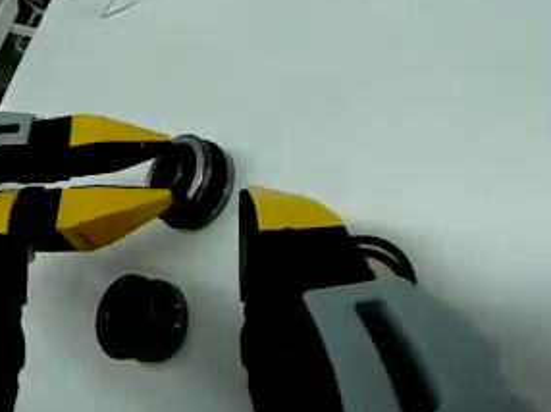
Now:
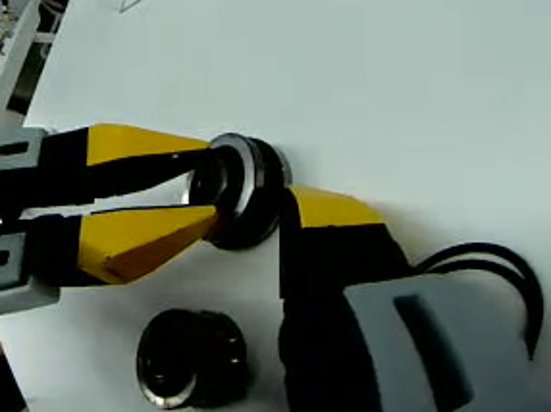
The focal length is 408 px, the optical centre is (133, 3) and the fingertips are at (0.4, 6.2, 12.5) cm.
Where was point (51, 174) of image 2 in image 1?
[37, 151]
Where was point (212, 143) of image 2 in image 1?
[173, 139]
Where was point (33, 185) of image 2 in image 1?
[21, 160]
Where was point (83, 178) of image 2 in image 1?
[66, 158]
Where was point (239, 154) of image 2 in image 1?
[194, 152]
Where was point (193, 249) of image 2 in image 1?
[149, 225]
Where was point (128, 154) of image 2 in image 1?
[103, 140]
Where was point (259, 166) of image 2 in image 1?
[208, 163]
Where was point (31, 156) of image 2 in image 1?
[22, 136]
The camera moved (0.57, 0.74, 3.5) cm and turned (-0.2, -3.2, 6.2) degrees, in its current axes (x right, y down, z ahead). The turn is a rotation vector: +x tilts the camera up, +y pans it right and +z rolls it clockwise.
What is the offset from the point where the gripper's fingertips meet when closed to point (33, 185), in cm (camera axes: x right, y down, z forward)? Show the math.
Match in image 1: (21, 160)
Lens distortion: large, but it mostly cancels out here
With the camera's turn undone = (21, 160) rotated by (0.2, 3.2, -6.2) degrees = (62, 166)
Parallax in x = 62 - 33 = 29 px
Pixels from centre = 62 - 133 = -71 px
Depth = (focal length * move right - pixels from centre * move ahead) / parallax = (408 * 0.57 - (-71) * 3.5) / 29 = (232.56 - (-248.5)) / 29 = 481.06 / 29 = 16.6 cm
Right of the camera ≈ -4.5 cm
Down from the camera ≈ 8.1 cm
From the fingertips = (right, down, depth) - fingertips = (-4.5, 8.1, 16.6) - (0.4, 6.2, 12.5) = (-4.9, 1.9, 4.1) cm
Between the fingers? no
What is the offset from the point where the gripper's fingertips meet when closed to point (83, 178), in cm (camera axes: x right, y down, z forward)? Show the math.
Match in image 1: (66, 158)
Lens distortion: large, but it mostly cancels out here
With the camera's turn undone = (66, 158) rotated by (0.2, 3.2, -6.2) degrees = (106, 160)
Parallax in x = 106 - 83 = 23 px
Pixels from centre = 106 - 133 = -27 px
Depth = (focal length * move right - pixels from centre * move ahead) / parallax = (408 * 0.57 - (-27) * 3.5) / 23 = (232.56 - (-94.5)) / 23 = 327.06 / 23 = 14.2 cm
Right of the camera ≈ -1.9 cm
Down from the camera ≈ 6.6 cm
From the fingertips = (right, down, depth) - fingertips = (-1.9, 6.6, 14.2) - (0.4, 6.2, 12.5) = (-2.3, 0.4, 1.7) cm
Between the fingers? no
